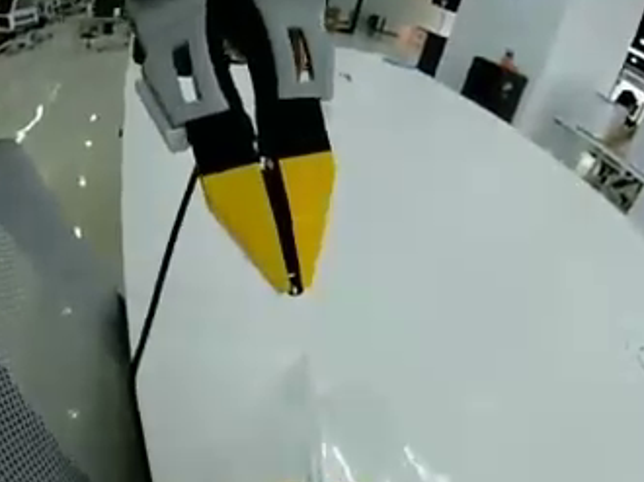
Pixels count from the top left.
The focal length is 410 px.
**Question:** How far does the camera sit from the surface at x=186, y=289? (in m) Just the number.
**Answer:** 0.333

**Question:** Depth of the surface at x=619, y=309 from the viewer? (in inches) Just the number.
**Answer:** 20.2

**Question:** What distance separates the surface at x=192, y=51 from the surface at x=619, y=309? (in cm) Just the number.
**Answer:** 65.3

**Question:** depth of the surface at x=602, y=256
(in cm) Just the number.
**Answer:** 64.8

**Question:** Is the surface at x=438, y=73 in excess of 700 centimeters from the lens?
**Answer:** No

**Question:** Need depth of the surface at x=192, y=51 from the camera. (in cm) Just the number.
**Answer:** 13.8

